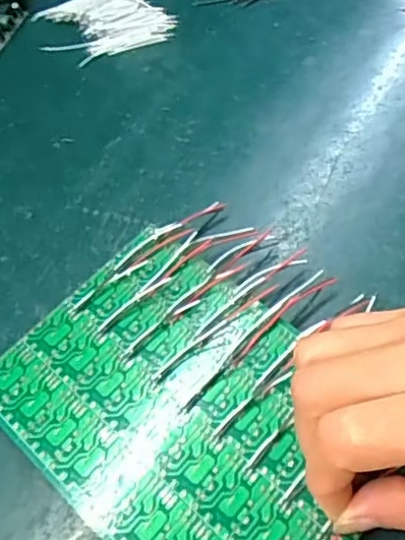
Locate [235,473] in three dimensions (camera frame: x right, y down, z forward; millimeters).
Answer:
(14, 83, 260)

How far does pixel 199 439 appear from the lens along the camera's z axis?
0.268 meters

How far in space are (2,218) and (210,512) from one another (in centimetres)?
20.1

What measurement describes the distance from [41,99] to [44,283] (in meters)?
0.141

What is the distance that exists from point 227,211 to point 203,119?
0.077 m

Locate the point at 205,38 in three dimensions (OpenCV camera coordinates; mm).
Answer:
(2, -164, 426)

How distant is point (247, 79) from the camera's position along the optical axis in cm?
40.0

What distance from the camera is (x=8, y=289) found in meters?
0.332

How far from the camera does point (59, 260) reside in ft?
1.112

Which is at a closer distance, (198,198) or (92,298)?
(92,298)

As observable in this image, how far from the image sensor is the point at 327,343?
0.242 m

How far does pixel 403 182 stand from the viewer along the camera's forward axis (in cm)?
34.4

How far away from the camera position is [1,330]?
0.320 m

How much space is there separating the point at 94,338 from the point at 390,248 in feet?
0.516

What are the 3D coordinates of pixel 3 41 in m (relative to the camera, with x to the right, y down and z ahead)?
(-0.142, -0.163, 0.434)

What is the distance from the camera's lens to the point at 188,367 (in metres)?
0.285

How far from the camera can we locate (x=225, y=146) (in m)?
0.372

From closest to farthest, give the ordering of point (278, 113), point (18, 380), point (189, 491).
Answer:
point (189, 491), point (18, 380), point (278, 113)

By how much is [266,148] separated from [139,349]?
0.149 meters

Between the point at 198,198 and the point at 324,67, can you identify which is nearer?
the point at 198,198

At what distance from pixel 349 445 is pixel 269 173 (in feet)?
0.609

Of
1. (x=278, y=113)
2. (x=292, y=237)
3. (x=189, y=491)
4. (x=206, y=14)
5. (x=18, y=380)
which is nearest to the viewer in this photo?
(x=189, y=491)

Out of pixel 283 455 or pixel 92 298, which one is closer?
pixel 283 455
